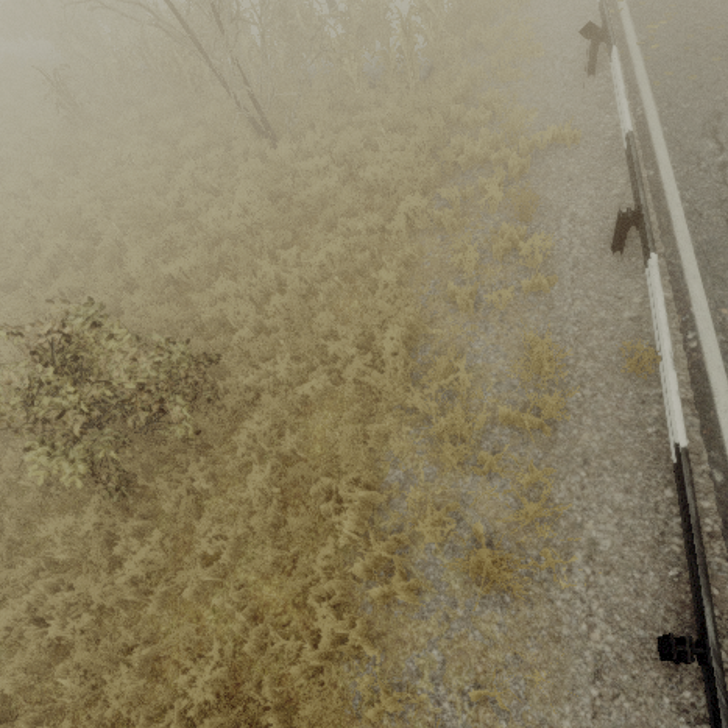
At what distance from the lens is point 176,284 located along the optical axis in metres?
9.50

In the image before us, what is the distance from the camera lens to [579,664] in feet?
15.5

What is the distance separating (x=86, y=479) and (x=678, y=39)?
12893 millimetres

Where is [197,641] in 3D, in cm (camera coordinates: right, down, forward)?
(-186, 308, 588)

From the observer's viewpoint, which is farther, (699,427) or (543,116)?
(543,116)

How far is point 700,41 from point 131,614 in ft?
43.6

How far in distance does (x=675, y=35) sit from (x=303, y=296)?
9053 mm

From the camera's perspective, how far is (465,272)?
763 centimetres

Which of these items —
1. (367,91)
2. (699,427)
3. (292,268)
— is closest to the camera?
(699,427)

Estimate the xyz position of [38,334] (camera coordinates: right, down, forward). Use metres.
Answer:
(-3.77, -0.37, 5.86)

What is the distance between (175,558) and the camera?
6510mm

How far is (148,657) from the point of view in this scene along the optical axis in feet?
19.3

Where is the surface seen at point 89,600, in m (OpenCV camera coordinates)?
(-3.22, 2.76, 6.18)

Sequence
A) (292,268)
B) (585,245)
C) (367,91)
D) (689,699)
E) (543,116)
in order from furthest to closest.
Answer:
(367,91) > (543,116) > (292,268) > (585,245) > (689,699)

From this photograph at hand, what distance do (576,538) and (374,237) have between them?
216 inches

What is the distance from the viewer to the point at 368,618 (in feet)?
17.9

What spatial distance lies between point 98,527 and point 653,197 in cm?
936

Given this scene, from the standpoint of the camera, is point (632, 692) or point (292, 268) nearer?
point (632, 692)

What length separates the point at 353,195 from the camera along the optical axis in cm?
891

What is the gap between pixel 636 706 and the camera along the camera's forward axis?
176 inches

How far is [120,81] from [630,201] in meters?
14.8

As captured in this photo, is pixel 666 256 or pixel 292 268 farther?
pixel 292 268

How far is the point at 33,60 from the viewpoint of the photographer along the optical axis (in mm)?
18048
